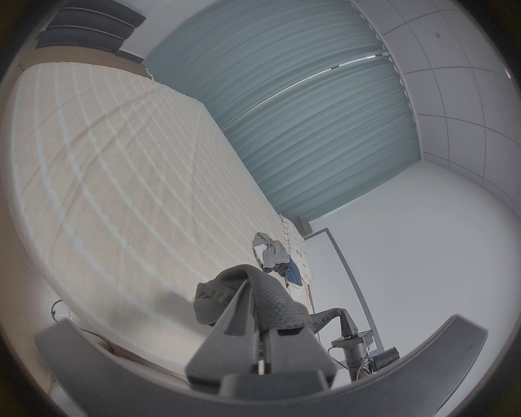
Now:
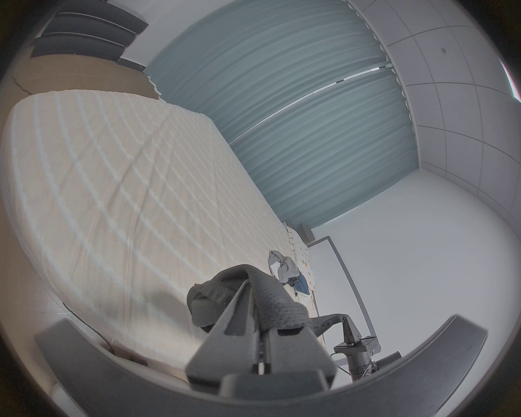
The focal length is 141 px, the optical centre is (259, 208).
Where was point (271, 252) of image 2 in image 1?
[257, 234]
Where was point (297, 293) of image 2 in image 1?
[288, 284]
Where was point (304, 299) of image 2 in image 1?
[296, 290]
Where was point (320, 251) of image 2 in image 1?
[318, 243]
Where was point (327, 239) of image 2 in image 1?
[325, 231]
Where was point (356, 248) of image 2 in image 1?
[356, 240]
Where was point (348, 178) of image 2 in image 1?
[347, 167]
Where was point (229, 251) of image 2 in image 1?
[199, 218]
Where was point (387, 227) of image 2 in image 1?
[388, 217]
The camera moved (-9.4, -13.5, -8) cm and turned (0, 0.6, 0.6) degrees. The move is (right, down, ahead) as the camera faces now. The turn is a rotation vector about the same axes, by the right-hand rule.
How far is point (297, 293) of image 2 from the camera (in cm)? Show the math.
Same point in image 1: (288, 284)
Lens distortion: too large to triangulate
Depth by eye ≈ 91.0 cm
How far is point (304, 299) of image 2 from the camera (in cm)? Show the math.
Same point in image 1: (296, 290)
Lens distortion: too large to triangulate
Depth by eye ≈ 86.7 cm
